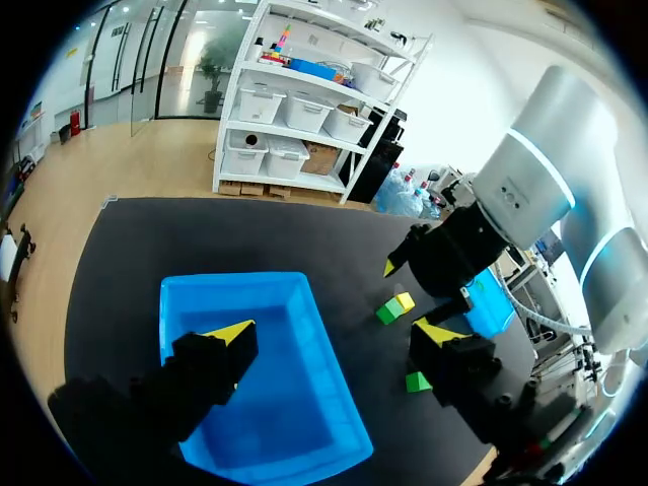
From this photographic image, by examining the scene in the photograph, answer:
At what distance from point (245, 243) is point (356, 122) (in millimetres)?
1375

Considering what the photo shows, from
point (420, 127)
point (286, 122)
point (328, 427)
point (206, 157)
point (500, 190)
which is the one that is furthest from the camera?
point (420, 127)

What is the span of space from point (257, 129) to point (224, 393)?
1409 millimetres

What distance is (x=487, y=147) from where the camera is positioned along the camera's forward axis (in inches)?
91.60

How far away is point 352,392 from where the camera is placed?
0.23 meters

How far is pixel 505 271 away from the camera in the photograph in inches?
54.64

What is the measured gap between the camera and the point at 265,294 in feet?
0.84

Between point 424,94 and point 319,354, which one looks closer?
point 319,354

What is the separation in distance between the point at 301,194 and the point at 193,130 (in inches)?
63.24

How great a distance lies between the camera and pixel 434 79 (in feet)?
5.09

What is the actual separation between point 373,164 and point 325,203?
1.768ft

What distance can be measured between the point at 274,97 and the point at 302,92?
18.52 inches

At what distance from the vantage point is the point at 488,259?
170 millimetres

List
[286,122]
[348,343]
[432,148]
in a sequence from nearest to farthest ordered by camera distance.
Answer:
1. [348,343]
2. [286,122]
3. [432,148]

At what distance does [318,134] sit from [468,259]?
1.43 meters

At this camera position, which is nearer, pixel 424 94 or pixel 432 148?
pixel 424 94

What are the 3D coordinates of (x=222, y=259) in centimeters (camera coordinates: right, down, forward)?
(-15.7, 2.4, 30.4)

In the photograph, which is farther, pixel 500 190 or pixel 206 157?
pixel 206 157

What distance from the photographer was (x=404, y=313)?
0.35 m

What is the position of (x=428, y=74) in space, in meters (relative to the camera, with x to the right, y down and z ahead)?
(1.058, -1.770, 1.502)

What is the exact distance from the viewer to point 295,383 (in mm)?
223

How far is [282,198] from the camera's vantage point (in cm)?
163.5

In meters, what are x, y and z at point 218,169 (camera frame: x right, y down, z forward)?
(-0.739, -0.510, 1.302)
